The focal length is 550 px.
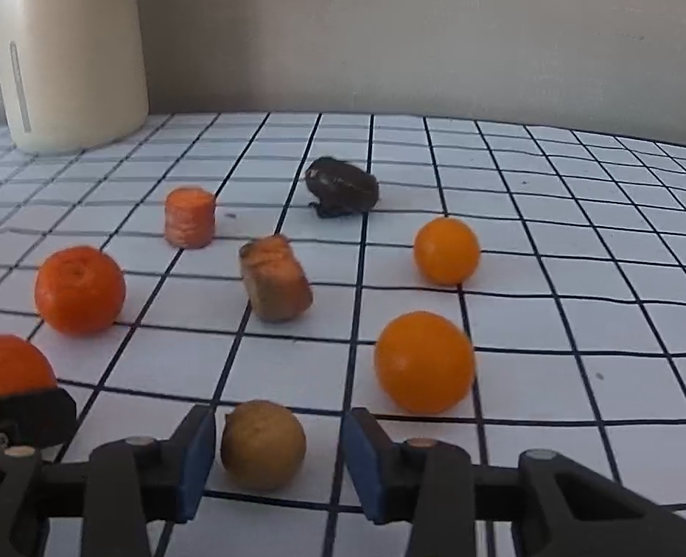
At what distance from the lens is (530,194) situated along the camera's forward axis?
13.96 inches

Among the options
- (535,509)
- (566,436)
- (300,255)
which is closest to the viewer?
(535,509)

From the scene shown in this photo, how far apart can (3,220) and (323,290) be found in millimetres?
232

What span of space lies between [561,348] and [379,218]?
0.446ft

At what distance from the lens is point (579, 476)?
82mm

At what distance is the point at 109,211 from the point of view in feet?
1.065

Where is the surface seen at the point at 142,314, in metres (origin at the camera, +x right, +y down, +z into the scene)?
(-0.090, 0.016, 0.235)

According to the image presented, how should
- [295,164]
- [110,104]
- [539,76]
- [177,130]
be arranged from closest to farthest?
[295,164]
[110,104]
[177,130]
[539,76]

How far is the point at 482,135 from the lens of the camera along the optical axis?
1.482ft

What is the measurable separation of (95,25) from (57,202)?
0.159 m

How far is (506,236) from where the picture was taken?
302 mm

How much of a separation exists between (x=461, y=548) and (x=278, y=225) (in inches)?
10.19

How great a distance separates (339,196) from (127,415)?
169 millimetres

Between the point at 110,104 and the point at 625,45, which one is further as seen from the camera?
the point at 625,45

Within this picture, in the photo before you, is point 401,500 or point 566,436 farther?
point 566,436

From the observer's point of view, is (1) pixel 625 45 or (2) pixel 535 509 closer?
(2) pixel 535 509

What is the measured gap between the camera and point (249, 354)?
0.710 ft

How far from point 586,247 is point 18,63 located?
440 millimetres

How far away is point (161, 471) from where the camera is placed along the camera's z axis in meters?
0.090

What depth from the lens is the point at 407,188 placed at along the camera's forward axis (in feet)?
1.165

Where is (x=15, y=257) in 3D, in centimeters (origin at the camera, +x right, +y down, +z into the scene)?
(-18.9, -1.3, 27.8)

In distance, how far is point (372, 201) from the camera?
1.012ft

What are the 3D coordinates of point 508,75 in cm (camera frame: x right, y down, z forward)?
(16.5, -19.7, 49.7)
